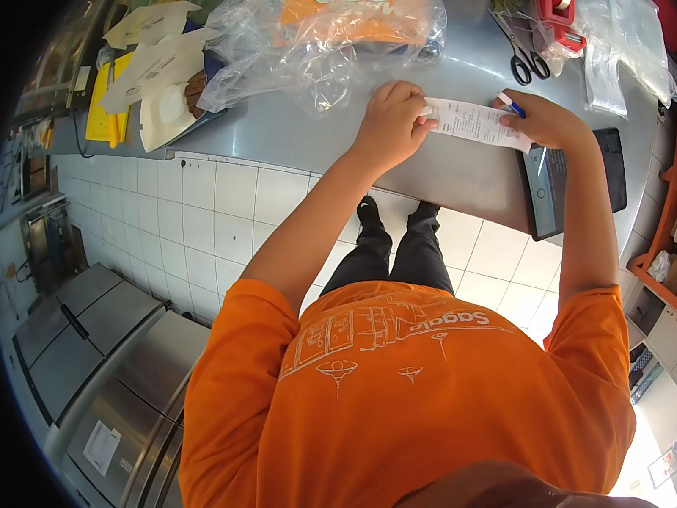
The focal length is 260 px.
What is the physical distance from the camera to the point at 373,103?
0.995ft

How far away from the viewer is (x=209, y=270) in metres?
1.679

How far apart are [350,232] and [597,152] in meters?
1.086

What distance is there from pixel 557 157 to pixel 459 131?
176mm

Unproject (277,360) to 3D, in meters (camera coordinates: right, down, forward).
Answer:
(-0.058, 0.094, 0.214)

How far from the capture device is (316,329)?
0.746ft

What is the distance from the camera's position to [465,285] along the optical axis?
1291 millimetres

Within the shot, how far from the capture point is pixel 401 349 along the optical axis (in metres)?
0.206

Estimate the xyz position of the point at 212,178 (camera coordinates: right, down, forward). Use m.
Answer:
(-0.786, -0.445, 1.402)

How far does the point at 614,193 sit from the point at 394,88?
429 millimetres

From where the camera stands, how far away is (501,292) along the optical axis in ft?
4.113

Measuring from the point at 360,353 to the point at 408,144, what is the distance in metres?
0.254

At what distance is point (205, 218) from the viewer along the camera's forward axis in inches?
60.35

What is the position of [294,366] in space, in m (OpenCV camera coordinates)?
(-0.039, 0.090, 0.195)

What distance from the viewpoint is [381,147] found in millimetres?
295

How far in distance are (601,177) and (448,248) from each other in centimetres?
112.7

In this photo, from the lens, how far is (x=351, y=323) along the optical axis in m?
0.231
